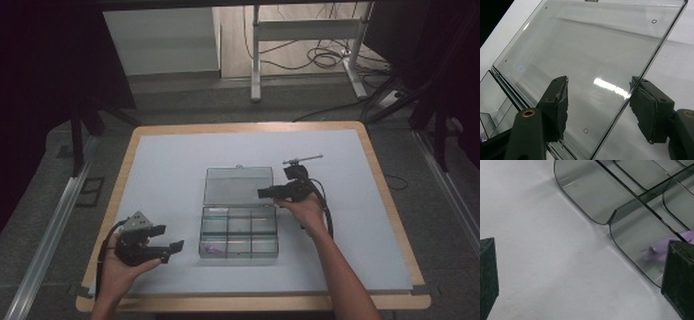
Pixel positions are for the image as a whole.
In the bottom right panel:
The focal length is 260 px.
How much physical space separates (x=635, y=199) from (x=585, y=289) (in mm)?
60

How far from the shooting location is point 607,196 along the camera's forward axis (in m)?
0.16

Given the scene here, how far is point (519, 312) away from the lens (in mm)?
138

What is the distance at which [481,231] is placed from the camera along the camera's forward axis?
161mm

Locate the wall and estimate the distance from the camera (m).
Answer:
(640, 229), 0.155 m

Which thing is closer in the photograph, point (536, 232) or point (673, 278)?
point (673, 278)

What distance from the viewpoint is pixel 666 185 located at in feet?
0.67

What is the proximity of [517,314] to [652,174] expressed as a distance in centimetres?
16.1

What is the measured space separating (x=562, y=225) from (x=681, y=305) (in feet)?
0.34

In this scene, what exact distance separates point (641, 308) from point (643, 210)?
0.06 metres

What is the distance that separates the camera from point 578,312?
5.79 inches

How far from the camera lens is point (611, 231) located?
0.18 metres

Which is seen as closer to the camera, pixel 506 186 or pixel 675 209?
pixel 506 186

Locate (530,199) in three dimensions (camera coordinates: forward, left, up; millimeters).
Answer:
(185, 41, 29)

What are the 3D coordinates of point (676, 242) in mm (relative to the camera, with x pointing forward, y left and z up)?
(105, -35, -1)

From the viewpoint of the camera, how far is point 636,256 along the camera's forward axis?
0.556 ft

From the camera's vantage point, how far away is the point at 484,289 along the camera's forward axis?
0.09 meters

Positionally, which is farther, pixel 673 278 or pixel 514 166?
pixel 514 166
